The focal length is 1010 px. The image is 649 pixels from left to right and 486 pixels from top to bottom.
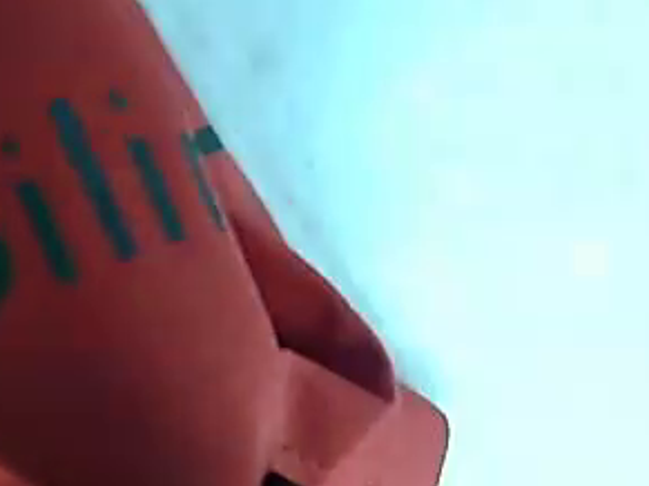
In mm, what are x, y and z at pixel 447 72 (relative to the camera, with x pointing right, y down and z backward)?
(19, -26, -163)

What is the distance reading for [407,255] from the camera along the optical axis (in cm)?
17.3

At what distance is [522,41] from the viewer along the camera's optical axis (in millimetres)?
163

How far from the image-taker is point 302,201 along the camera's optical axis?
16.8 centimetres

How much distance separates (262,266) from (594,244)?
0.056m

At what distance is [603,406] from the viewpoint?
18.6cm

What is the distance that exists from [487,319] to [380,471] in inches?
1.27

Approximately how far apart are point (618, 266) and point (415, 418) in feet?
0.140

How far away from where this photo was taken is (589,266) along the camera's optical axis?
17.7cm

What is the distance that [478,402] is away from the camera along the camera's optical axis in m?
0.184

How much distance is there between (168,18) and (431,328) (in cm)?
6.8

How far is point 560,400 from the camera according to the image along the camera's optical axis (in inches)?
7.28

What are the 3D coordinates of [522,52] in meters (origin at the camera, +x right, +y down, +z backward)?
(0.030, -0.029, -0.163)

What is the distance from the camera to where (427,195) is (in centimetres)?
17.0

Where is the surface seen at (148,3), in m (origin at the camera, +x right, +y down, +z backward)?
(-0.027, -0.036, -0.155)

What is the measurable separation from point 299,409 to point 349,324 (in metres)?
0.017

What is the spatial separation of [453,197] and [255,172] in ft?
0.108

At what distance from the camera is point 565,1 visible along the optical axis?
16.1 cm
